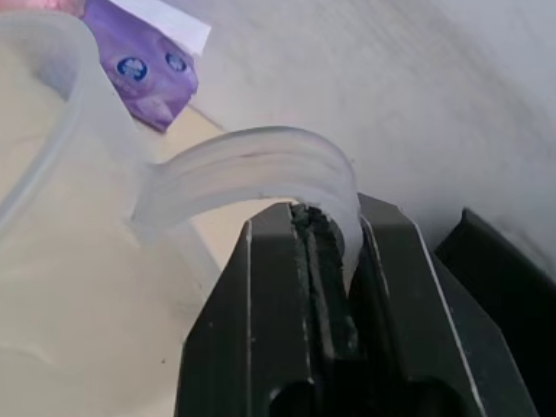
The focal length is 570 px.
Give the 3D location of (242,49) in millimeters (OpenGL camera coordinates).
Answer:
(-36, 158, -579)

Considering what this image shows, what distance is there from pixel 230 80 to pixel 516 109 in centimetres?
32.1

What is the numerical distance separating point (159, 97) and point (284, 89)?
0.150 meters

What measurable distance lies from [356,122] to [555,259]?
0.380 meters

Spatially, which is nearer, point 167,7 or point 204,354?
point 204,354

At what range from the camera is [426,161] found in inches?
26.88

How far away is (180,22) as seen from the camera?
1.768ft

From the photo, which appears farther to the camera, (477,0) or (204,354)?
(477,0)

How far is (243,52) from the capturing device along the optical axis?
58.1 cm

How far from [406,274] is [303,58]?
1.810 ft

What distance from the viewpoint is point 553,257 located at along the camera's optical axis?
0.795m

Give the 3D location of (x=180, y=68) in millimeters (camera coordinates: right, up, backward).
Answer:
(-89, 126, -522)

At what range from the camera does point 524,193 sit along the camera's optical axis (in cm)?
72.0

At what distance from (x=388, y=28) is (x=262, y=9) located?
129 millimetres

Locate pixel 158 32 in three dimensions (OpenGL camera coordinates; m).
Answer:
(-0.107, 0.157, -0.517)

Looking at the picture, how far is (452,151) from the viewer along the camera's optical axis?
67.6cm

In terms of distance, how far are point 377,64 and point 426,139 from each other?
0.116 metres

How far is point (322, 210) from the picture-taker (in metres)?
0.075

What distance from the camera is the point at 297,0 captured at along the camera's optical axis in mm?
553

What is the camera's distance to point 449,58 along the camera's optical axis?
1.983ft
